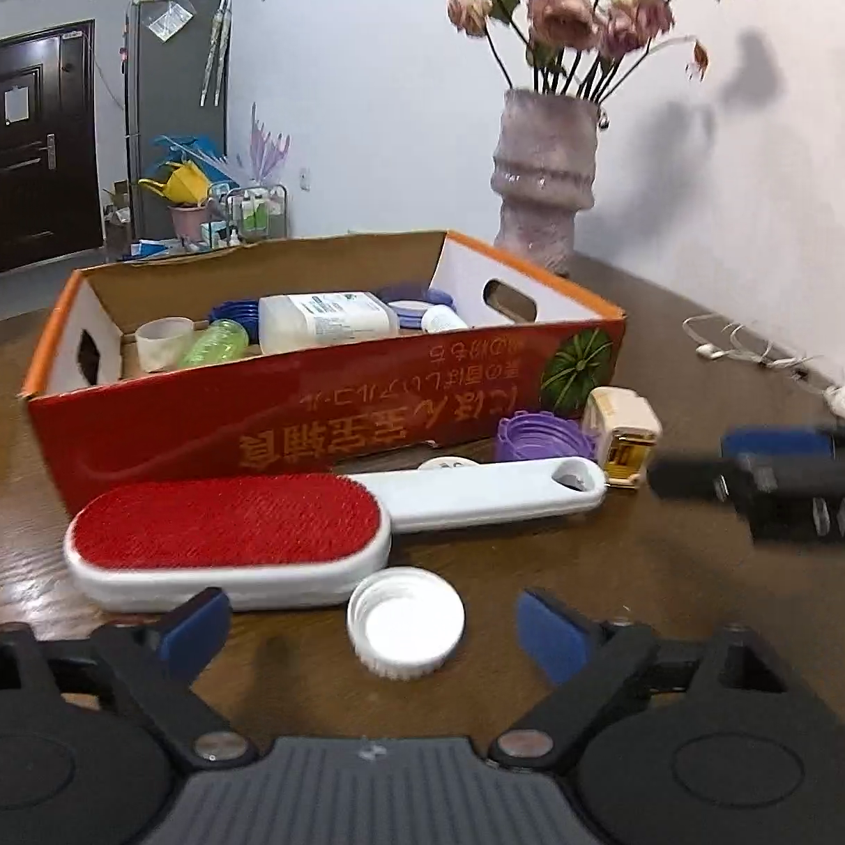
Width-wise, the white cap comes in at 41 millimeters.
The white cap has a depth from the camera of 174 millimeters.
